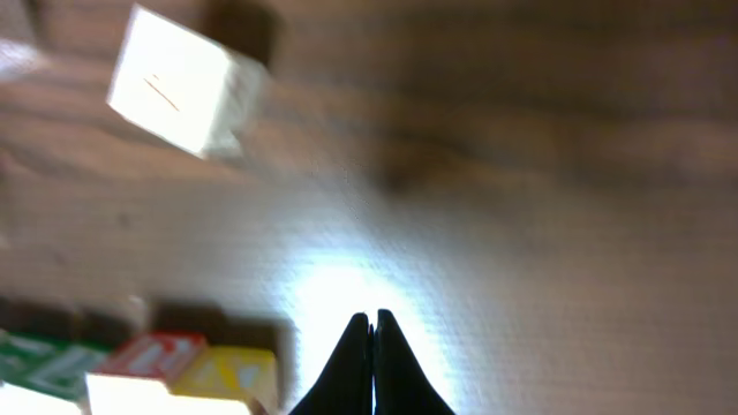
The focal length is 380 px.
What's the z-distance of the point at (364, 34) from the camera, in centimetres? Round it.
About 12cm.
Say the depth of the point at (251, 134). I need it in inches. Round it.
About 5in.
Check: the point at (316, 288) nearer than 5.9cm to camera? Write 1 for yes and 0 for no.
0
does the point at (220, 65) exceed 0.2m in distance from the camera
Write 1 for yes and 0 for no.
0
